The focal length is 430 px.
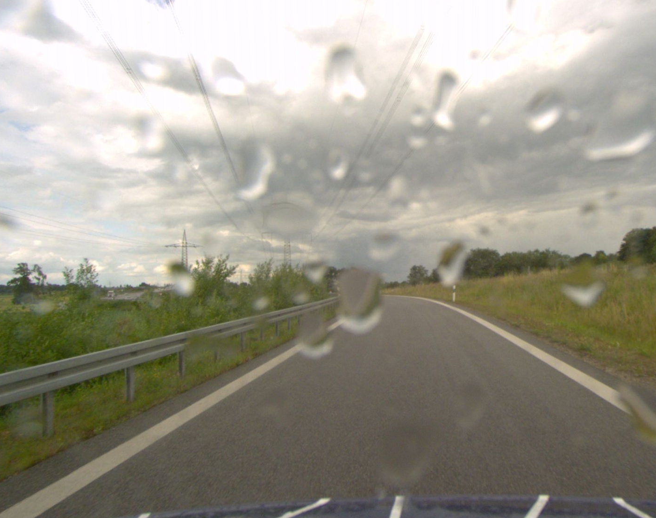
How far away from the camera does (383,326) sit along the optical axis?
14.9 metres

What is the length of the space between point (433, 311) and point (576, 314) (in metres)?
6.65

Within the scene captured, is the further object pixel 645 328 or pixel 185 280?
pixel 185 280

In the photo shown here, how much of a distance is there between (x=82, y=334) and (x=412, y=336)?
7711 millimetres

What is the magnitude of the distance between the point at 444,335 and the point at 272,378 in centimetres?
590

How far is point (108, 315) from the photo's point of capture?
480 inches

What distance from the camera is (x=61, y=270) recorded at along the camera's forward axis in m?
12.1

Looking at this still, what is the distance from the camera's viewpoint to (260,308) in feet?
63.5

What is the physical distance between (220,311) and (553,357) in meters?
10.6

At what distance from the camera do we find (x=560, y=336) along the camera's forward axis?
34.1 ft

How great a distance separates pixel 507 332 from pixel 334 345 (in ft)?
16.2

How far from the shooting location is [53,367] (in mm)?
7755

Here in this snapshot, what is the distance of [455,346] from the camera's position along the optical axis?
978 centimetres

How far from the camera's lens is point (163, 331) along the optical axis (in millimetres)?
11150

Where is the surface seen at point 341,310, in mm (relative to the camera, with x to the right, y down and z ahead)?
(922, 2859, 23510)

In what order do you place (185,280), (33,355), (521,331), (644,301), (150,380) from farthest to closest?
1. (185,280)
2. (644,301)
3. (521,331)
4. (150,380)
5. (33,355)

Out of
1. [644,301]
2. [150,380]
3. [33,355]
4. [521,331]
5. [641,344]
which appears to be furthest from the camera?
[644,301]

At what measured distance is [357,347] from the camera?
10557mm

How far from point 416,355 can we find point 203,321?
7.65m

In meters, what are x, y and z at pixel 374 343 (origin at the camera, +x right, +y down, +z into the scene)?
(1.28, 2.20, 11.00)

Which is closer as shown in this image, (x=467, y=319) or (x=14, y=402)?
(x=14, y=402)

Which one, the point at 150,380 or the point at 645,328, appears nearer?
the point at 150,380

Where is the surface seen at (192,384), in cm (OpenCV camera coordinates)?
(-223, 216, 767)
